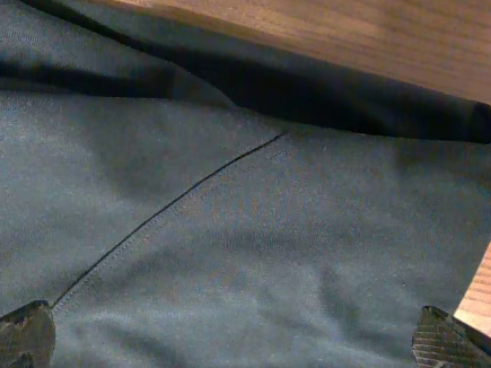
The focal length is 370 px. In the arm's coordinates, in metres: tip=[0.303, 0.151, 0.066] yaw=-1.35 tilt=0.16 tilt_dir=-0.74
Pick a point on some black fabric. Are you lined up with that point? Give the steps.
Black fabric: at (213, 224)
Spot straight below the gripper: (212, 224)
Error right in the image: about 0.001 m
Error up in the image: about 0.000 m
Image right, in the arm's axes = (cos(yaw), sin(yaw)) = (cos(-1.35), sin(-1.35)) = (0.219, -0.976)
Image up, in the arm's axes = (-sin(yaw), cos(yaw)) = (0.976, 0.219)
Move = error right * image right + error up * image up = 0.001 * (0.219, -0.976) + 0.000 * (0.976, 0.219) = (0.000, -0.001) m
Goal = tip + move = (0.303, 0.151) + (0.000, -0.001) = (0.303, 0.150) m
Distance to move = sqrt(0.000^2 + (-0.001)^2) = 0.001 m
Lined up (within 0.02 m)? 0.001 < 0.02, so yes
